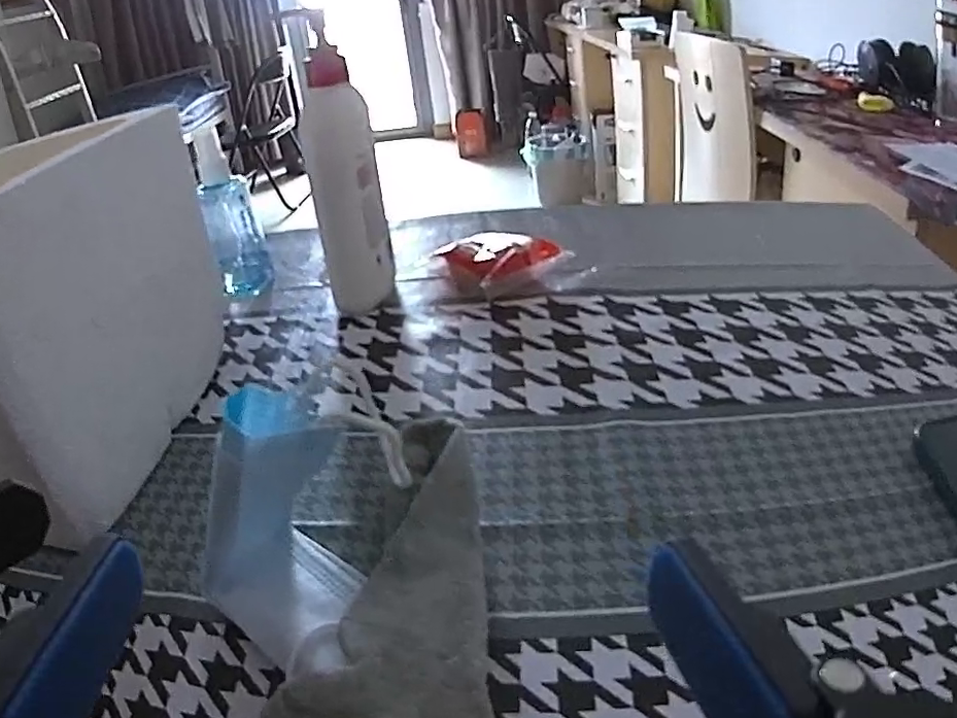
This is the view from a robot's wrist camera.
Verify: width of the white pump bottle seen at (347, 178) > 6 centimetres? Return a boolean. False
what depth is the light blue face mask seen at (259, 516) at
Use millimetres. 218 millimetres.
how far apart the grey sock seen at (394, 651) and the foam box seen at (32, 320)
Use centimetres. 18.3 centimetres.
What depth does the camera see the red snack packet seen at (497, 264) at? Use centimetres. 40.0 centimetres.
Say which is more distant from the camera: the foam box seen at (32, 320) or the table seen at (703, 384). The table.
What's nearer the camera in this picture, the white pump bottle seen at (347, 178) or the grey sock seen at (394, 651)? The grey sock.
